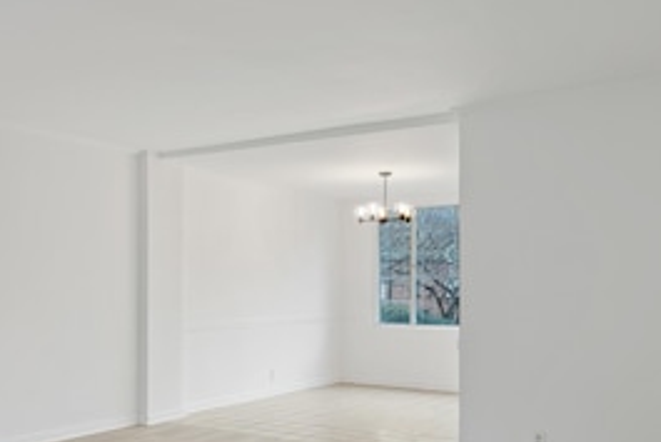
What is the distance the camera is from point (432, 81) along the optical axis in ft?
15.7

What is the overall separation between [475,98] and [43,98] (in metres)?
2.93

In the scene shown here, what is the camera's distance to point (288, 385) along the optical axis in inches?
365

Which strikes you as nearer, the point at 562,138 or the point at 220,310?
the point at 562,138

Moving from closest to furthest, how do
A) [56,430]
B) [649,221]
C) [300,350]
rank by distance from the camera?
1. [649,221]
2. [56,430]
3. [300,350]

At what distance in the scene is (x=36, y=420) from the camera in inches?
221

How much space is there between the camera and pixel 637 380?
4.77 metres

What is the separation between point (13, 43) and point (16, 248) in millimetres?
2264

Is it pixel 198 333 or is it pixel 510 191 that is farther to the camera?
pixel 198 333

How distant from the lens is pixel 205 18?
141 inches

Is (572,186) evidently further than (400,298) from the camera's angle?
No

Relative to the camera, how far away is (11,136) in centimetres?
559

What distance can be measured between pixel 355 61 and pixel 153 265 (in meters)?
3.30

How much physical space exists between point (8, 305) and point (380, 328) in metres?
5.83

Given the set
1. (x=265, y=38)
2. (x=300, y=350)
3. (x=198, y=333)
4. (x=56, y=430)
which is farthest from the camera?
(x=300, y=350)

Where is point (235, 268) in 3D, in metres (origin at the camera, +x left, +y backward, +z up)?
(1.14, -8.53, -0.57)

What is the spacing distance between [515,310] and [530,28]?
201 cm

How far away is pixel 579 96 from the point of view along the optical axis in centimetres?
510

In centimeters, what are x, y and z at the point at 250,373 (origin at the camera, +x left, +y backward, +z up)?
(98, -859, -183)

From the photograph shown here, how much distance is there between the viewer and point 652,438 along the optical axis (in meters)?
4.70

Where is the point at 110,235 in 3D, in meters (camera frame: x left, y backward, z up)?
(2.01, -6.47, -0.14)

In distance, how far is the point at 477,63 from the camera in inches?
176

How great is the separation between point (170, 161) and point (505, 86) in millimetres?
3342
